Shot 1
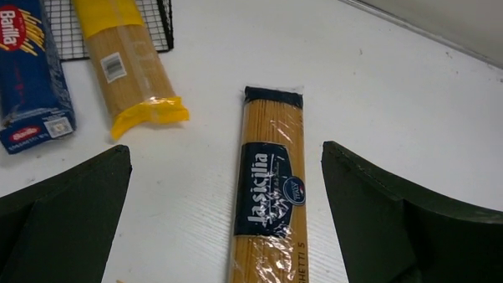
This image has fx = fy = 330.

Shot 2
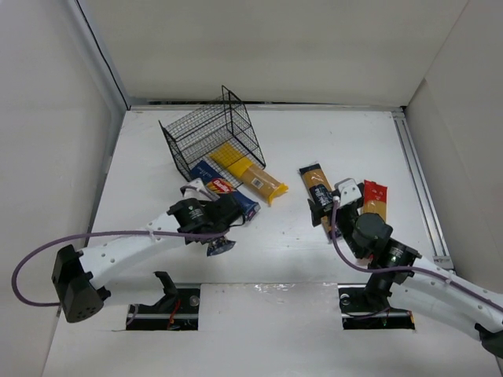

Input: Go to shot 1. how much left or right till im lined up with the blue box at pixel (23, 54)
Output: left by 22.9 centimetres
